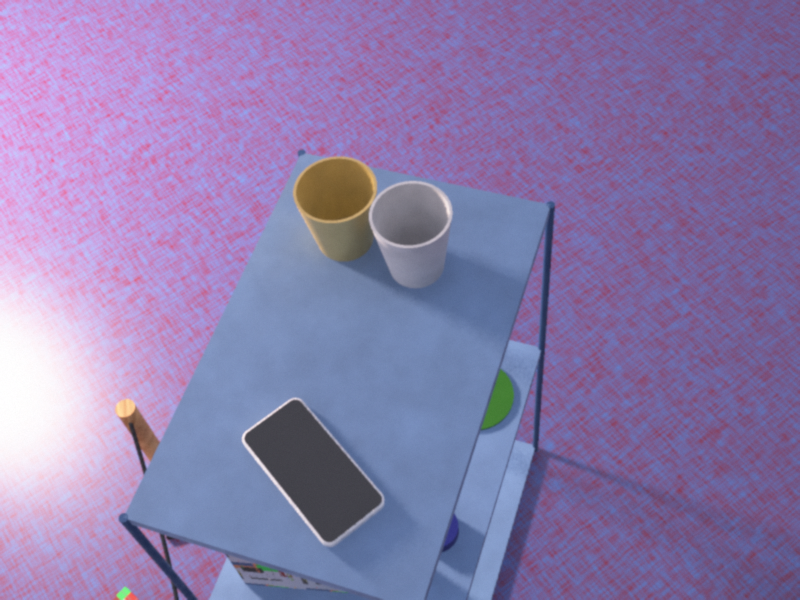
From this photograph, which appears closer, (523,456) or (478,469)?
(478,469)

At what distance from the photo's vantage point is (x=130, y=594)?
5.170 ft

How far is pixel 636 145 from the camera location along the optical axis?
2.003 metres

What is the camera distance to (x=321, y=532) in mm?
953

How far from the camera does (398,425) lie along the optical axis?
3.325 ft

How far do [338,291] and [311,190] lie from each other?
0.110 m

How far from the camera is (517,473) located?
5.408 ft

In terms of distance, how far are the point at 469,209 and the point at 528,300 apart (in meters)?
0.713

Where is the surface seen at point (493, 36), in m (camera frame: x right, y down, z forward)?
(0.197, -0.554, 2.192)

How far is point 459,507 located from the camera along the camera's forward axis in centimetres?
129.5

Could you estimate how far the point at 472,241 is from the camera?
3.685 ft

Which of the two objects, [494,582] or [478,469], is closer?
[478,469]

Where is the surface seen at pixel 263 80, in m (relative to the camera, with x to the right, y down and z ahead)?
(-0.285, -0.459, 2.179)

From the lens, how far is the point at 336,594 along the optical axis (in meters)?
1.249

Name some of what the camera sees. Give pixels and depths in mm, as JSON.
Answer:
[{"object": "phone", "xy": [313, 472], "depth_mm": 985}]

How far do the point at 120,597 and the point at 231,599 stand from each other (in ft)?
1.300

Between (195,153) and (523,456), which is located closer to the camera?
(523,456)

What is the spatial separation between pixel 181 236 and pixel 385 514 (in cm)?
113.3
